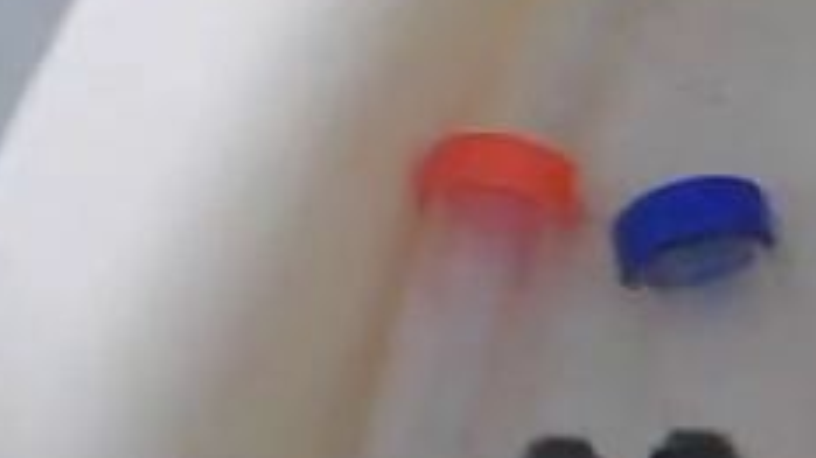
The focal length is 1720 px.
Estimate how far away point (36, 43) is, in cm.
43.9
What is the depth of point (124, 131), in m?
0.289
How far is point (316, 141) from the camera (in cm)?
34.2
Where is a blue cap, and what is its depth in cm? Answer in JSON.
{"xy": [698, 229], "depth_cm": 35.9}
